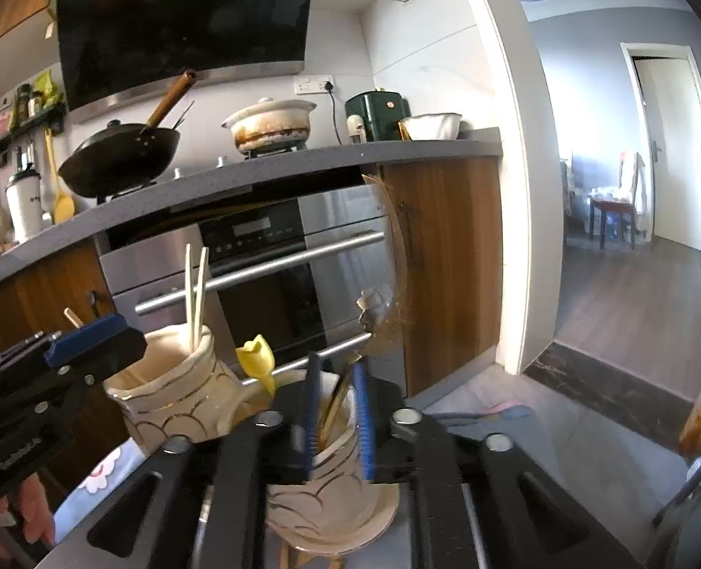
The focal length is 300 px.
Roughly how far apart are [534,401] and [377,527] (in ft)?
3.02

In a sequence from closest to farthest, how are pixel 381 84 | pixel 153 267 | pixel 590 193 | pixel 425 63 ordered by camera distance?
pixel 153 267 < pixel 425 63 < pixel 381 84 < pixel 590 193

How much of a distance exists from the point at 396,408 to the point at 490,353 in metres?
1.08

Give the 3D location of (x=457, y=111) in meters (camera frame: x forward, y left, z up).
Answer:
(0.847, -0.364, 0.578)

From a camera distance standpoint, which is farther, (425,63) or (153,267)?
(425,63)

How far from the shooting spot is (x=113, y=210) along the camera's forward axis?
1.217 feet

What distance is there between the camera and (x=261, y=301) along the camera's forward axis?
1.865 feet

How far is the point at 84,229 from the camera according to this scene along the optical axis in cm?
34.9

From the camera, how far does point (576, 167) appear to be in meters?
2.33

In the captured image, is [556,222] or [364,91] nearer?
[556,222]

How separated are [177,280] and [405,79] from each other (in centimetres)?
108.9

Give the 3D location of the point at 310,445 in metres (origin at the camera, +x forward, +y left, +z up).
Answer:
(0.075, 0.011, -0.045)

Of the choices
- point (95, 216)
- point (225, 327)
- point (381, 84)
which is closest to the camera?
point (95, 216)

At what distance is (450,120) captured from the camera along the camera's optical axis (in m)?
0.76

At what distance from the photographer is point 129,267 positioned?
43.0cm

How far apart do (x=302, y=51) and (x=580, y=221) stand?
9.551 feet

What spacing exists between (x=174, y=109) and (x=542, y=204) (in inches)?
51.15

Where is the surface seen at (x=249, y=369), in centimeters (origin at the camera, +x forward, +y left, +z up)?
(17.4, 6.2, -5.3)

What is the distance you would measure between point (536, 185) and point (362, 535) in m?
0.94

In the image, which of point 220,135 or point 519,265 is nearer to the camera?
point 519,265

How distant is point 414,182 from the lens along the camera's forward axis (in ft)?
2.20

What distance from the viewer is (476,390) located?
3.104ft

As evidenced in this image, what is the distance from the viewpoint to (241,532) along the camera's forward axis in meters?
0.04
